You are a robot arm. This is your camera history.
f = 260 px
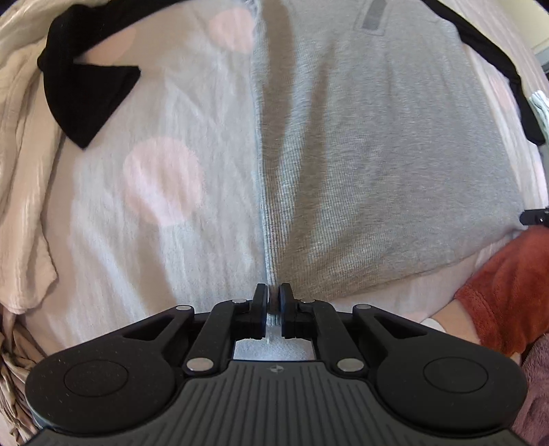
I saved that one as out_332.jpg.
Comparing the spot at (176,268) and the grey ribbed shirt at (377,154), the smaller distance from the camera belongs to the spot at (176,268).
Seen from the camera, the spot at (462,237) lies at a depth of 0.215 metres.
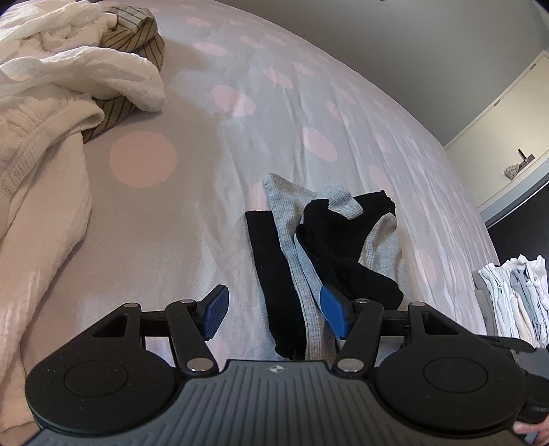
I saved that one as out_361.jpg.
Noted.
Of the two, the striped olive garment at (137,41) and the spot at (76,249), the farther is the striped olive garment at (137,41).
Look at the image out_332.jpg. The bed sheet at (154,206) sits 0.174 metres from the camera.
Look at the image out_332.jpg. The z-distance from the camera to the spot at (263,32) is 0.189 metres.
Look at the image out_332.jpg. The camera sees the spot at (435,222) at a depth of 0.210 metres.
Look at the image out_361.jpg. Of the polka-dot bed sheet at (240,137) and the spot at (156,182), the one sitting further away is the polka-dot bed sheet at (240,137).
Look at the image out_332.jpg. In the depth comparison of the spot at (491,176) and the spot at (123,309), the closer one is the spot at (123,309).
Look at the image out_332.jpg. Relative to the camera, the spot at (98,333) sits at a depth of 0.157 metres.
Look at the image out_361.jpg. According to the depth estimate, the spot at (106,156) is 0.190 metres from the camera.
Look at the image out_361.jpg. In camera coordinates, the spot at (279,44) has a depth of 0.608 metres.
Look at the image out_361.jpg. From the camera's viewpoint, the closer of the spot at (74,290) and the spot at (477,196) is the spot at (74,290).
